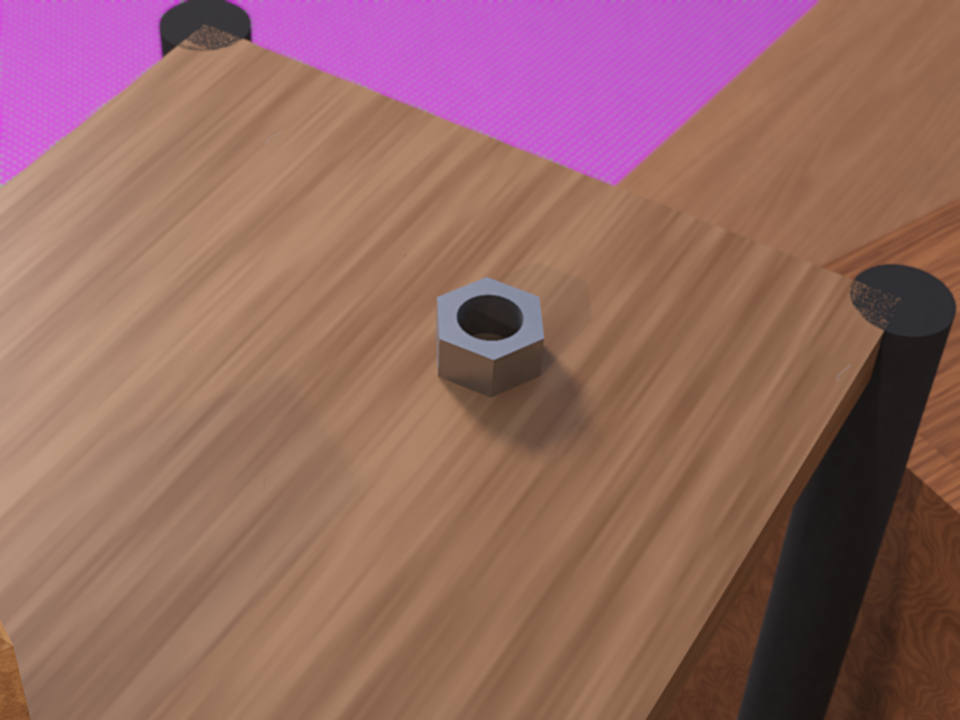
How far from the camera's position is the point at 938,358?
0.357 m

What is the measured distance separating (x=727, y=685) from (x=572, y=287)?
8.41 inches

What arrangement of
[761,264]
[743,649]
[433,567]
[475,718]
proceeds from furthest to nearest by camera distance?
[743,649]
[761,264]
[433,567]
[475,718]

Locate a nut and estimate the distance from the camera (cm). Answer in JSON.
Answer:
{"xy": [489, 316], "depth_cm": 33.9}

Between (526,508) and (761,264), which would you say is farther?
(761,264)

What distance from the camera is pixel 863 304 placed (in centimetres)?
35.3

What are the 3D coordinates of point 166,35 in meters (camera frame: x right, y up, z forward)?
(-0.071, 0.074, 0.407)

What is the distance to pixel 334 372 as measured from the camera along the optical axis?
0.333 m

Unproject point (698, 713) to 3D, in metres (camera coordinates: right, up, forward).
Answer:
(0.067, -0.109, 0.550)

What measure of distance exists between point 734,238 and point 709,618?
0.317 ft

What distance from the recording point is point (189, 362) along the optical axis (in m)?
0.333

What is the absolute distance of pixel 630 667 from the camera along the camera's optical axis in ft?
0.949

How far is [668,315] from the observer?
349 millimetres

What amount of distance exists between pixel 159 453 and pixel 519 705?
81 mm

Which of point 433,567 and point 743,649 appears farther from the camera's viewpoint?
point 743,649

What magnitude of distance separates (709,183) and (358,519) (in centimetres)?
61.5

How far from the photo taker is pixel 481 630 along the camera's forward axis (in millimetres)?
293

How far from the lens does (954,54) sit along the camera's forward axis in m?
0.986
